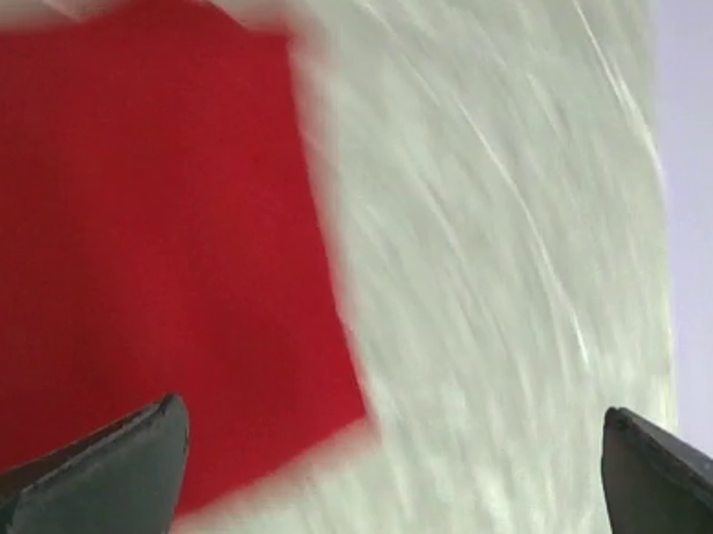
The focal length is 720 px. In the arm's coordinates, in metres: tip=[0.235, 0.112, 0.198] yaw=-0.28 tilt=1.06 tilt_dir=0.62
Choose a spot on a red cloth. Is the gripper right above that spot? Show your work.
Red cloth: pixel (79, 237)
Where the gripper would land: (52, 337)
Offset right in the image ~ 0.012 m
Offset up in the image ~ 0.039 m
Image right, in the arm's axes = (cos(yaw), sin(yaw)) = (cos(-0.28), sin(-0.28)) = (0.961, -0.276)
Image up, in the arm's axes = (-sin(yaw), cos(yaw)) = (0.276, 0.961)
Move = offset right * image right + offset up * image up = 0.012 * (0.961, -0.276) + 0.039 * (0.276, 0.961) = (0.022, 0.034) m
Goal = tip + move = (0.235, 0.112) + (0.022, 0.034) = (0.257, 0.146) m
Length of the move = sqrt(0.022**2 + 0.034**2) = 0.040 m
Lined up (within 0.02 m)? 0.040 >= 0.02, so no
